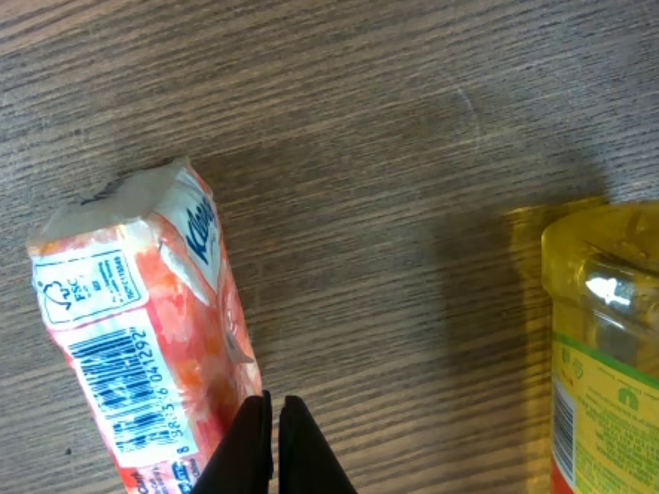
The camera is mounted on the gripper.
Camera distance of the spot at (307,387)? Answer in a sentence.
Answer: The spot at (307,387) sits about 0.154 m away.
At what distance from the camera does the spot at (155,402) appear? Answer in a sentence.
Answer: It's 0.085 m away.
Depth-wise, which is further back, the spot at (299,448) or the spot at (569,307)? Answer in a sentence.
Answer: The spot at (569,307) is farther.
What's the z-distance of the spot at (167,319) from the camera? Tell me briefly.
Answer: Somewhere near 0.080 m.
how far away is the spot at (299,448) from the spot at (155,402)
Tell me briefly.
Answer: Around 0.032 m.
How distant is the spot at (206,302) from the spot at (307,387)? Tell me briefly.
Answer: Best guess: 0.075 m.
